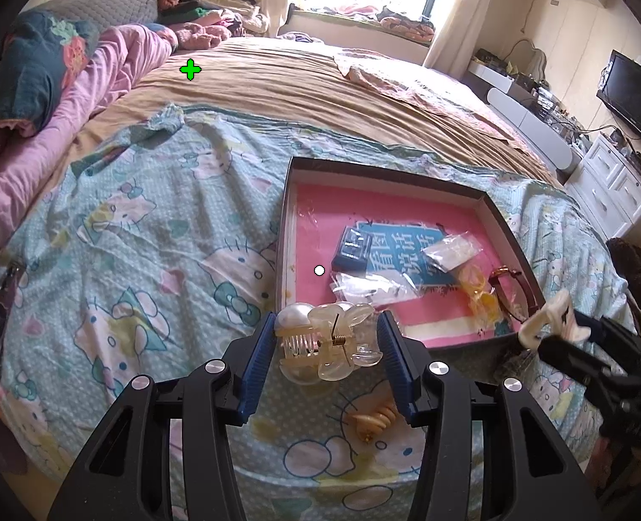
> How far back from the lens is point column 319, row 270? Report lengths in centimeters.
24.5 centimetres.
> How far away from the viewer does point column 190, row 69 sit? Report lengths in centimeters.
63.4 centimetres.
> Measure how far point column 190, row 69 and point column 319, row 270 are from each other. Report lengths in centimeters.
89.3 centimetres.
